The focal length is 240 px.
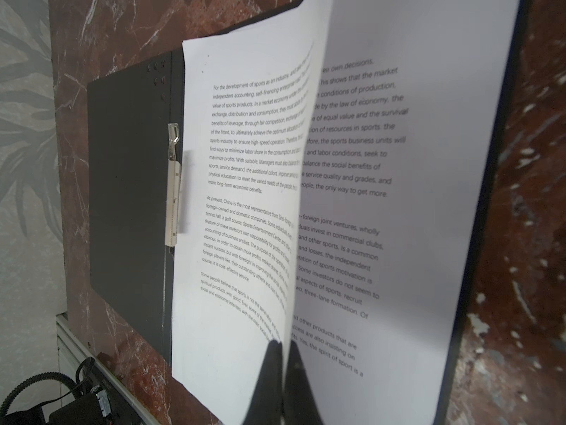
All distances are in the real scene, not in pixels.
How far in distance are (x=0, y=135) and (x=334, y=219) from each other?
70.8cm

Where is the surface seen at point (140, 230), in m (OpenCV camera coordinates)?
(-0.171, 0.020, 0.286)

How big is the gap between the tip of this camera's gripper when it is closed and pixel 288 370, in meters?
0.020

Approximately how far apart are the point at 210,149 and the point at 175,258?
0.111m

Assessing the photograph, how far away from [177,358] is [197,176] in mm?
182

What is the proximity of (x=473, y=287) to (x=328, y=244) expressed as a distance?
0.070m

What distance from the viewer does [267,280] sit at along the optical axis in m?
0.176

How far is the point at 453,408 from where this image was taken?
0.380 feet

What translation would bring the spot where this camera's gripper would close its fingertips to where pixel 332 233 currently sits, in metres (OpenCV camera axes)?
(0.032, -0.039, 0.050)

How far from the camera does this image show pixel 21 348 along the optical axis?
0.512 meters

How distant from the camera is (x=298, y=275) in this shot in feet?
0.523

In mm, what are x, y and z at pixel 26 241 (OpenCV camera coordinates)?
(-562, 60, 513)

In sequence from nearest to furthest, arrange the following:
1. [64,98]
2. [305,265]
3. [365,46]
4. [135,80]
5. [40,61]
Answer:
[365,46] → [305,265] → [135,80] → [64,98] → [40,61]

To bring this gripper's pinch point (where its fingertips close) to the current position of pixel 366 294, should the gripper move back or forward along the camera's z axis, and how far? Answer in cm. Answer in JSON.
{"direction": "forward", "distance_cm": 4.0}

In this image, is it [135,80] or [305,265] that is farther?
[135,80]

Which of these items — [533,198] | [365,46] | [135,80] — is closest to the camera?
[533,198]

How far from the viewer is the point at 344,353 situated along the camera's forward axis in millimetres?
143

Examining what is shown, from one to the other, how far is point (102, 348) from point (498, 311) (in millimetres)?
519

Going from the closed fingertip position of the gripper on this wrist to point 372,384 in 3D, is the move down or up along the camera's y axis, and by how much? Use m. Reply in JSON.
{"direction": "down", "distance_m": 0.039}

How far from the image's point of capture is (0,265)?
48.3 centimetres

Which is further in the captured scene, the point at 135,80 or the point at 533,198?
the point at 135,80

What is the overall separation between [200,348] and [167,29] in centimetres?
29.4

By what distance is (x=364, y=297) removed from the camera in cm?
13.4

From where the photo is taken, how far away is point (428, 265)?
0.115 metres

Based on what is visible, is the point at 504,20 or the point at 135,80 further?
the point at 135,80

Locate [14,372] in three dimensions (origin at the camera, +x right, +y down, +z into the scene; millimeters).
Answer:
(-583, 324, 505)

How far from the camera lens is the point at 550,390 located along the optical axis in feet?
0.320
